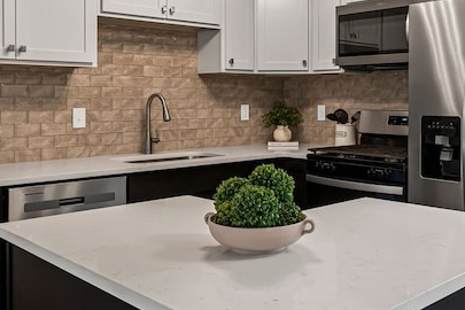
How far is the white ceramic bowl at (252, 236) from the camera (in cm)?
123.8
